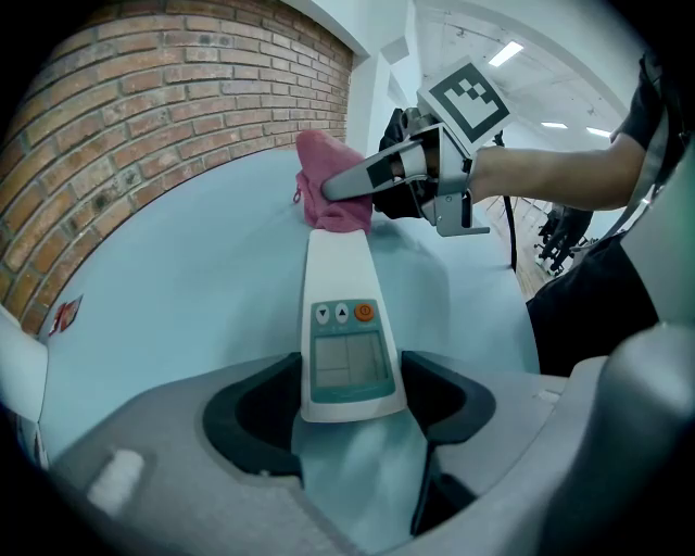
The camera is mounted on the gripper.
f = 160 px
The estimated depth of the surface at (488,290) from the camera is 6.2 inches.
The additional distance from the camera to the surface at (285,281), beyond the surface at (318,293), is 0.9 inches.
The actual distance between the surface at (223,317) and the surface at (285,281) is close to 2.4 inches.
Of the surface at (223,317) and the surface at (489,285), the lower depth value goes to the surface at (223,317).
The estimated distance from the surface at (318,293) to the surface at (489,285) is 7.6 inches.
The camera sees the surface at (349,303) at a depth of 4.5 inches.
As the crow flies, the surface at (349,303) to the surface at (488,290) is 6.5 inches.
